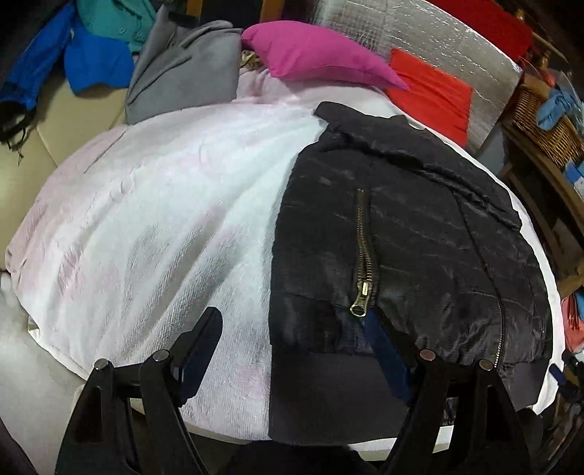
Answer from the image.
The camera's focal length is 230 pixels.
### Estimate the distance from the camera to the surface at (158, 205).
Looks like 20.6 centimeters.

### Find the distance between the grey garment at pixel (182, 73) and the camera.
32.8 centimeters from the camera.

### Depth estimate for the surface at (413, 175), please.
27.6 centimeters, roughly.

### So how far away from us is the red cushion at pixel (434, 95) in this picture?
The red cushion at pixel (434, 95) sits about 57.3 centimeters away.

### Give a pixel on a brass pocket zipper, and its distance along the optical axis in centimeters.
(362, 255), 16.8 centimeters

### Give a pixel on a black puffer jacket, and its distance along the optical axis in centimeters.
(419, 238), 19.4 centimeters

